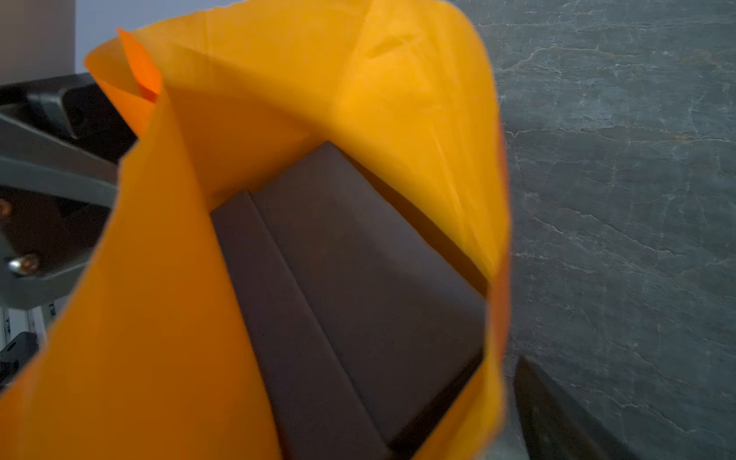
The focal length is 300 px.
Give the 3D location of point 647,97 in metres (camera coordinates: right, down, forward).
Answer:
(0.251, -0.111, 0.247)

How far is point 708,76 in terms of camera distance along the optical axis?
0.774ft

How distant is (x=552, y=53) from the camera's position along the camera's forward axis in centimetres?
30.8

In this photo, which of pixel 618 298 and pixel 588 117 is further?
pixel 588 117

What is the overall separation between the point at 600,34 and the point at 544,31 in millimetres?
57

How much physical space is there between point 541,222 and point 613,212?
0.050 m

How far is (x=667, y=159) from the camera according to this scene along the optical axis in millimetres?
219

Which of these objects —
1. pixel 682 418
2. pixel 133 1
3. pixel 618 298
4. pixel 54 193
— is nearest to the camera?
pixel 54 193

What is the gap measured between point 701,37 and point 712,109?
9.2 cm

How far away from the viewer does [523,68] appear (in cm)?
31.2

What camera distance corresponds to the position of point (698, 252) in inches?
7.39

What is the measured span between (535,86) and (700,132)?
136 mm

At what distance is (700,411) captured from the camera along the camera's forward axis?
159 mm

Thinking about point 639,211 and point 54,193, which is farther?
point 639,211

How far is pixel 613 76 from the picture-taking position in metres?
0.269

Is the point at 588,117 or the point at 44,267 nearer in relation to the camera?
the point at 44,267

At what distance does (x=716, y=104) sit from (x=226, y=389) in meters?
0.378

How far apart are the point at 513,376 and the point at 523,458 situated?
0.132 feet

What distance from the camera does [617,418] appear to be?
6.68 inches

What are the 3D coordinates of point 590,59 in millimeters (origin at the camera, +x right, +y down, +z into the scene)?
(231, -165, 286)

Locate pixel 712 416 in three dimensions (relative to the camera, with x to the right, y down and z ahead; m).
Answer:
(0.186, 0.094, 0.156)

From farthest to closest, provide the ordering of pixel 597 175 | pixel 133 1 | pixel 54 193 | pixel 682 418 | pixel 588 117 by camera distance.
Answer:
pixel 133 1 > pixel 588 117 > pixel 597 175 > pixel 682 418 > pixel 54 193

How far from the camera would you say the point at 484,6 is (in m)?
0.385
